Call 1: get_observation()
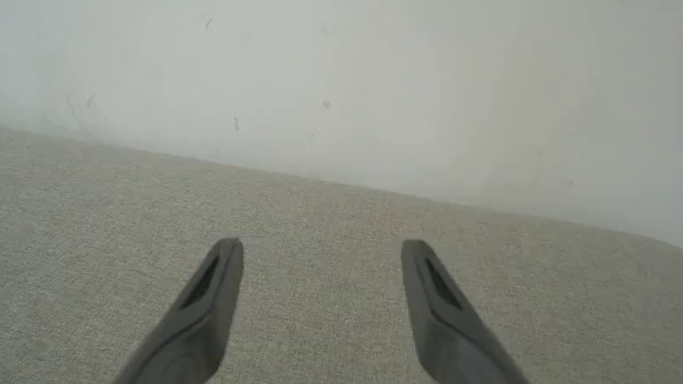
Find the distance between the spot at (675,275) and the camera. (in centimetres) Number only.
39.2

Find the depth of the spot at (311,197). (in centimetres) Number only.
41.7

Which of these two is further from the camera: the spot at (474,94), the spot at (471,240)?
spot at (474,94)

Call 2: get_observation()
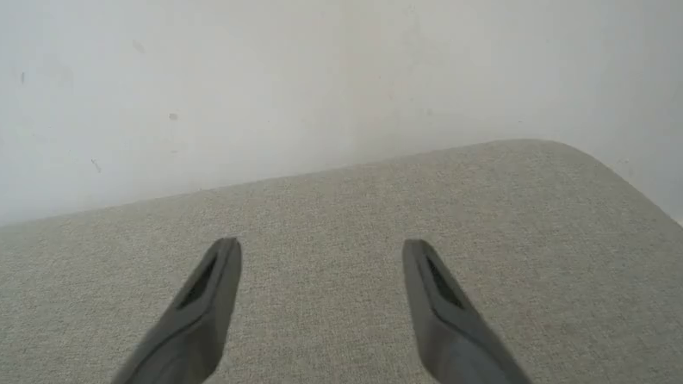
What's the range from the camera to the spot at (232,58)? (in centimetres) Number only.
48.3

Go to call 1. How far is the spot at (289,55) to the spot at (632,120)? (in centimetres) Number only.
39.6

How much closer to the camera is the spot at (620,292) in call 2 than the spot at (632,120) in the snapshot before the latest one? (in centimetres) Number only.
20.5

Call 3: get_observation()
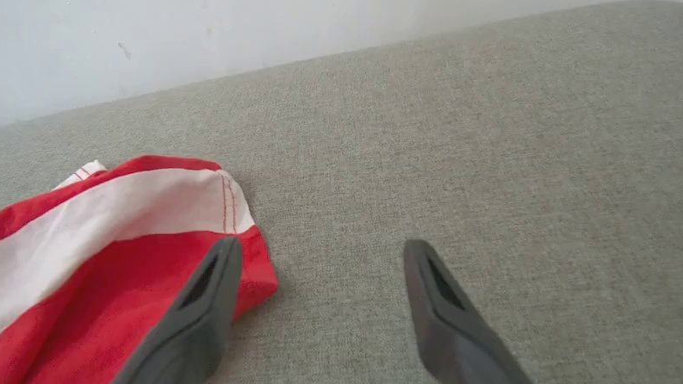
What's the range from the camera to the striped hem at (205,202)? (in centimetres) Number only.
21.0

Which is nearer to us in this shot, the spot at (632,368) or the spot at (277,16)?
spot at (632,368)

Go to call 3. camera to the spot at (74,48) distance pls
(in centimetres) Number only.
48.6

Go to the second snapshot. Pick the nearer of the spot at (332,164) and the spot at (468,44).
spot at (468,44)

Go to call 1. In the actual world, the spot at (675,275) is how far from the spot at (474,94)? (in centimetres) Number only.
26.4

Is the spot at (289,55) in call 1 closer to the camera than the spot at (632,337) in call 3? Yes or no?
No.

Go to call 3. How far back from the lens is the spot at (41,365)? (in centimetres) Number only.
15.2

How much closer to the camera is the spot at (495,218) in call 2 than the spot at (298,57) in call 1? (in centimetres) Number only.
16.7

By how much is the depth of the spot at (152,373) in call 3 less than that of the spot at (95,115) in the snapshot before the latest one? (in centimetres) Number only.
43.7

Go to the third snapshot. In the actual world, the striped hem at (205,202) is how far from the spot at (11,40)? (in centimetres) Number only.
45.6

